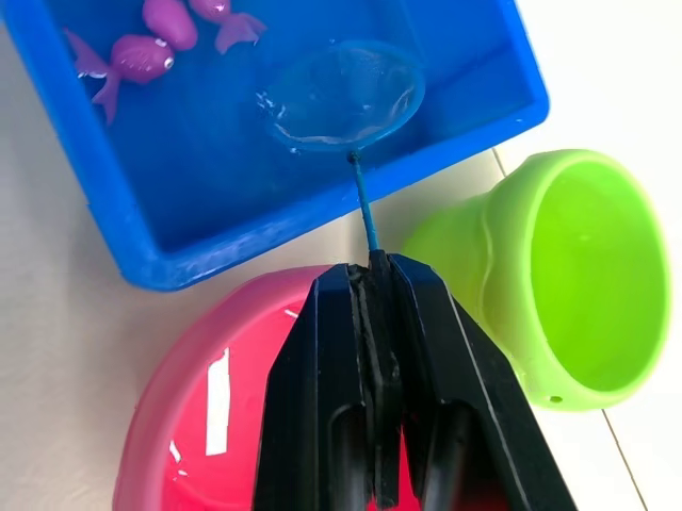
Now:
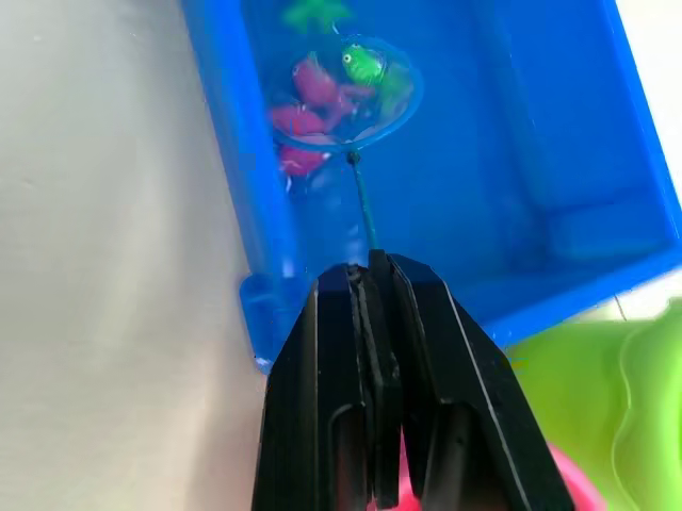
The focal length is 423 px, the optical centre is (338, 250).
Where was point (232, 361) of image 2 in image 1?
[89, 275]
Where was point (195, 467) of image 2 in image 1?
[66, 390]
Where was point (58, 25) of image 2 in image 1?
out of view
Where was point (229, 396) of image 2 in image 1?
[93, 312]
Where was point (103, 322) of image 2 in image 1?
out of view
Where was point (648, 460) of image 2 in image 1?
[507, 296]
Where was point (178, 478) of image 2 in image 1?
[48, 403]
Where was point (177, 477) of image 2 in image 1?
[46, 403]
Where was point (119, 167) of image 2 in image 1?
out of view
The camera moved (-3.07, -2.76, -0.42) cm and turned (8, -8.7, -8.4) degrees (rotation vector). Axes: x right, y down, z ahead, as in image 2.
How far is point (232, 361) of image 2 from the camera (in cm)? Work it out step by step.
Match in image 1: (89, 275)
Lens distortion: small
Without the rotation = (89, 275) rotated by (-8, 8.7, 8.4) degrees = (161, 301)
Parallax in x = 161 - 232 = -71 px
Pixels from centre = 161 - 338 = -177 px
Depth = (focal length · move right - pixels from centre · move ahead) / parallax = (423 · (-3.07) - (-177) · (-0.42)) / (-71) = (-1298.61 - 74.34) / (-71) = -1372.95 / (-71) = 19.3 cm
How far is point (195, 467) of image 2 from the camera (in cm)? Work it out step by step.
Match in image 1: (66, 390)
Lens distortion: small
Without the rotation = (66, 390) rotated by (-8, 8.7, 8.4) degrees = (118, 407)
Parallax in x = 118 - 195 = -77 px
Pixels from centre = 118 - 338 = -220 px
Depth = (focal length · move right - pixels from centre · move ahead) / parallax = (423 · (-3.07) - (-220) · (-0.42)) / (-77) = (-1298.61 - 92.4) / (-77) = -1391.01 / (-77) = 18.1 cm
